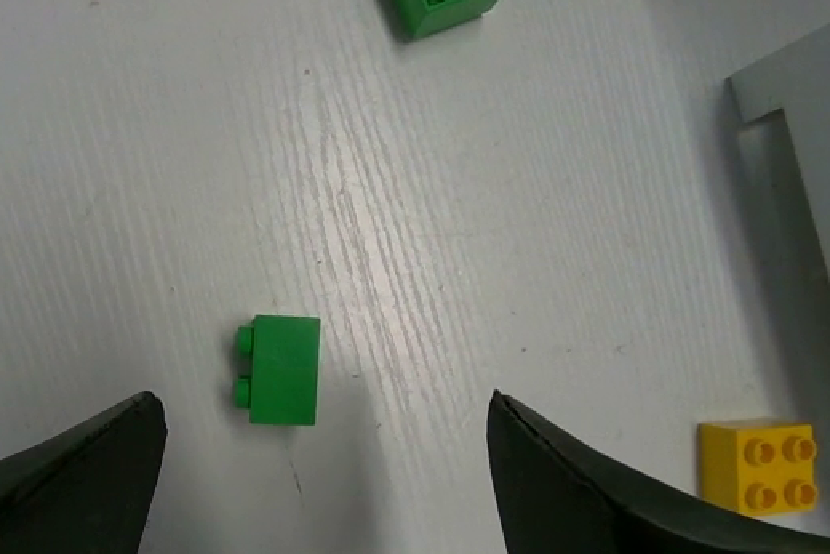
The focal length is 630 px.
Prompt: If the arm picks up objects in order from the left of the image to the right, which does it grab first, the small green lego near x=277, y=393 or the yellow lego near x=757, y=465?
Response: the small green lego

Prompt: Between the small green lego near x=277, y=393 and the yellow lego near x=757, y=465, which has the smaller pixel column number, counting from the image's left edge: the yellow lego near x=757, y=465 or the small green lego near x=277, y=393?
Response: the small green lego

